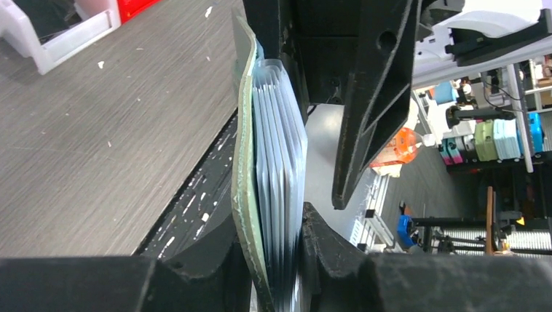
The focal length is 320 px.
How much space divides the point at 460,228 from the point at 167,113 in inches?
159.39

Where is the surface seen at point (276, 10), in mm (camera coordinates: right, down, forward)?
(0, -70, 152)

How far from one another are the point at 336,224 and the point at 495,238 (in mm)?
2803

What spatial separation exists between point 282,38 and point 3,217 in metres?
0.350

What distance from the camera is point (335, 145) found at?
0.835 metres

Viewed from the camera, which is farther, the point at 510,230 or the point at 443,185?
the point at 443,185

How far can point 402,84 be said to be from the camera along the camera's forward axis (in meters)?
0.169

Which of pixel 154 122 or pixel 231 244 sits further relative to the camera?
pixel 154 122

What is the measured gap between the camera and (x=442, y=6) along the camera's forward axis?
27.8 cm

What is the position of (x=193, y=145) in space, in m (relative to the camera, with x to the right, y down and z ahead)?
(-0.132, -0.016, 0.507)

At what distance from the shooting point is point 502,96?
93.5 cm

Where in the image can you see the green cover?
[243,170]

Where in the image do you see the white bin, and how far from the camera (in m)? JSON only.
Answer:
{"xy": [43, 39], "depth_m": 0.339}

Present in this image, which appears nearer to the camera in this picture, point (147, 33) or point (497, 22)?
point (497, 22)

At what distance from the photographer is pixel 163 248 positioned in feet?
1.453

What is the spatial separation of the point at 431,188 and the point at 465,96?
3579mm

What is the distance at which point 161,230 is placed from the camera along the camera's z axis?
1.459ft

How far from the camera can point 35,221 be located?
0.340 m

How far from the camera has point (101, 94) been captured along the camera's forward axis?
0.412 m
